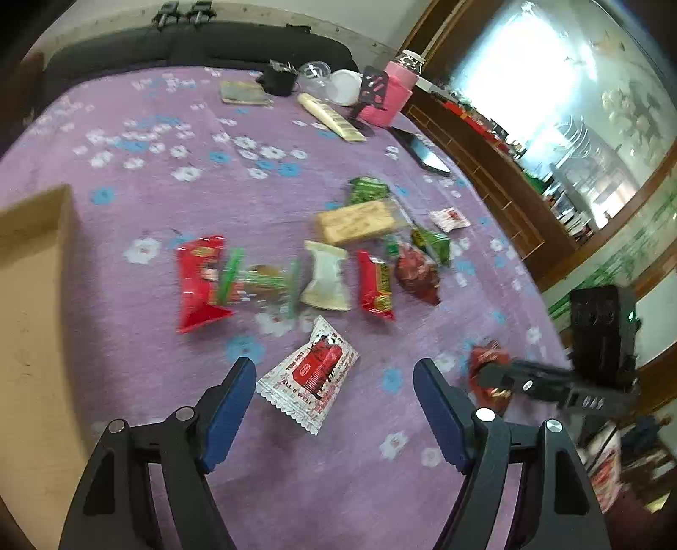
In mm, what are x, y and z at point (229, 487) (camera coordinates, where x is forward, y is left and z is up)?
(100, 55, -104)

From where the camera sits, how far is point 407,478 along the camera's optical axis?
138mm

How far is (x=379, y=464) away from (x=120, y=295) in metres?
0.20

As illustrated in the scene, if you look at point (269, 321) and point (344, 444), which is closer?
point (344, 444)

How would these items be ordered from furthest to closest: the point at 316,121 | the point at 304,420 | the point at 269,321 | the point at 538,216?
the point at 538,216 → the point at 316,121 → the point at 269,321 → the point at 304,420

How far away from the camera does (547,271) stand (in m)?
0.75

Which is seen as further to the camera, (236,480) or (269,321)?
(269,321)

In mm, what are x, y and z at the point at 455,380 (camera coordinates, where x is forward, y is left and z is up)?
(196, -104, -76)

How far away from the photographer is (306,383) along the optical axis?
130 mm

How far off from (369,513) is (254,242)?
207 mm

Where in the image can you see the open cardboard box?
(33,236)

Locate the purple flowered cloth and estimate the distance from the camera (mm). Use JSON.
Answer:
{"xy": [148, 178], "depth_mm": 174}

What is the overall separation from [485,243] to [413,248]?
218 mm

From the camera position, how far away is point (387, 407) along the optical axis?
163 mm

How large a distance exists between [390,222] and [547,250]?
91.0 cm

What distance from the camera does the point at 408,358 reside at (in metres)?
0.19

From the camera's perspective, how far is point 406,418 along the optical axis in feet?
0.53

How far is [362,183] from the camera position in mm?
251

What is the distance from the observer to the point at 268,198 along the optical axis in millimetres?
219

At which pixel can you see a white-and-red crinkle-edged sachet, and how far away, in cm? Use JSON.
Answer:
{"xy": [308, 374], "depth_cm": 13.4}
